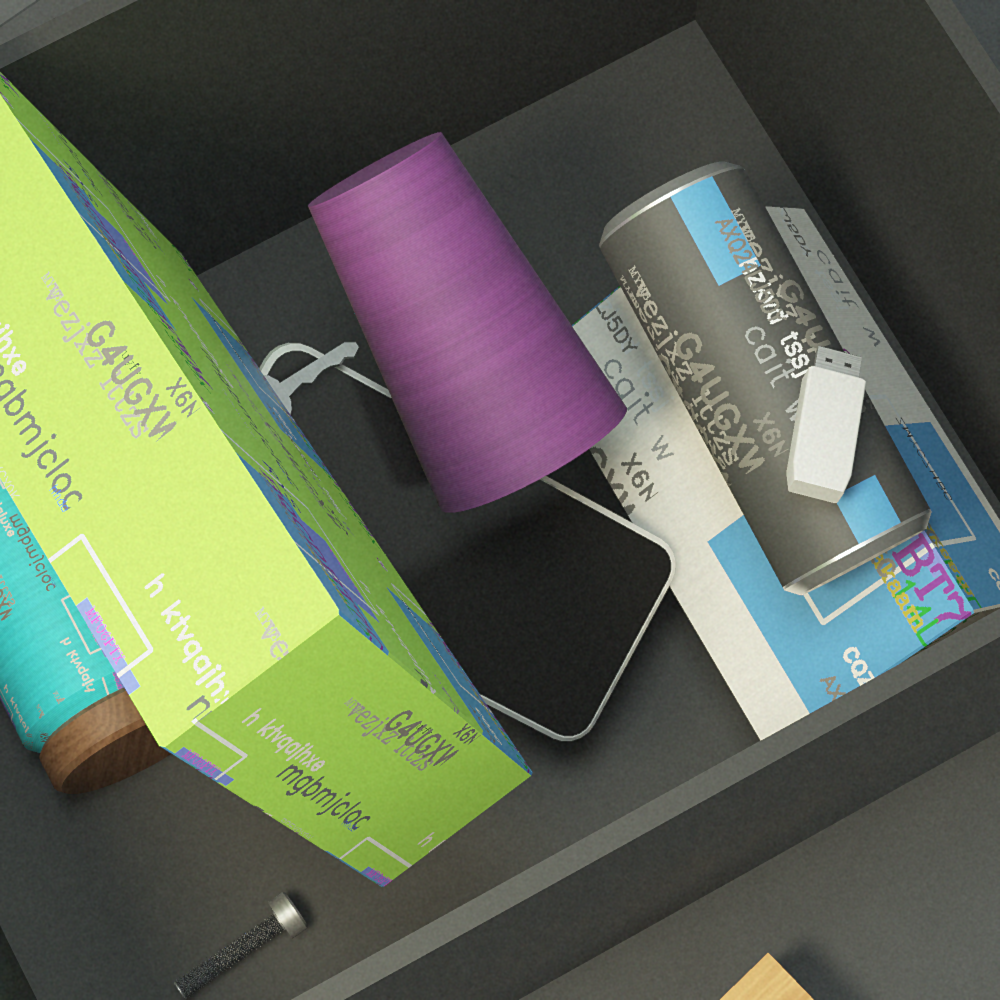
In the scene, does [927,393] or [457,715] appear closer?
[457,715]

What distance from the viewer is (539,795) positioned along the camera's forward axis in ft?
3.245

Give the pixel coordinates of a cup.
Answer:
[461, 327]

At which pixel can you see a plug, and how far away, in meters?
(826, 426), 0.855 meters

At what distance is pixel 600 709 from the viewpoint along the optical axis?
954 millimetres

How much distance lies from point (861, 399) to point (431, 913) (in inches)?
9.86

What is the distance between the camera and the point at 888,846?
3.231ft

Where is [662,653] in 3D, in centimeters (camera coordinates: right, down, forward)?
(5.8, 5.5, 100.3)

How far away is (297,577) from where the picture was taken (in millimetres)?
698

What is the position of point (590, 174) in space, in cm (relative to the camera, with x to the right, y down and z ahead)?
(3.4, -12.3, 105.6)

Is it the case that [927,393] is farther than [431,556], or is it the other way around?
[927,393]

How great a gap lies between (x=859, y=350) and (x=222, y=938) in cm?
30.1

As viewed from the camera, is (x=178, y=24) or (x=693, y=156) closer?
(x=178, y=24)

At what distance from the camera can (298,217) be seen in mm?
1047

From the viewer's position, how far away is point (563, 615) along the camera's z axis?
3.101 feet

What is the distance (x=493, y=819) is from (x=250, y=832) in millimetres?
86

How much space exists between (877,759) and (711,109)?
11.55 inches

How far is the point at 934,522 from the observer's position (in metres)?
0.917

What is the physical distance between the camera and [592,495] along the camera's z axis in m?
1.020
